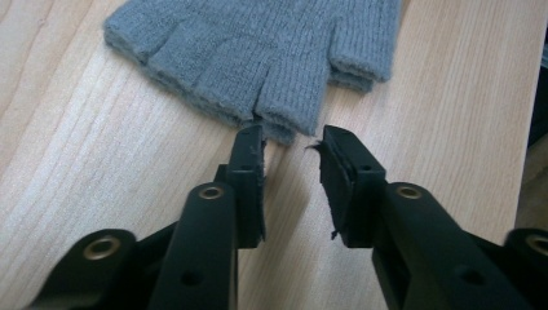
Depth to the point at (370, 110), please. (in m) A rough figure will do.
Depth: 0.13 metres.
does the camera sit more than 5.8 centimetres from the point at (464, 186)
Yes.
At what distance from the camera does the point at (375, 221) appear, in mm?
The depth is 80 millimetres.
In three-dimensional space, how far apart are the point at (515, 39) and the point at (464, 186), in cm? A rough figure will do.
About 10 centimetres apart.
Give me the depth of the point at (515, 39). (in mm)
The point at (515, 39) sits about 158 millimetres away.
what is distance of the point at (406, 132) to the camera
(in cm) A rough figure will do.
I'd say 13 centimetres.
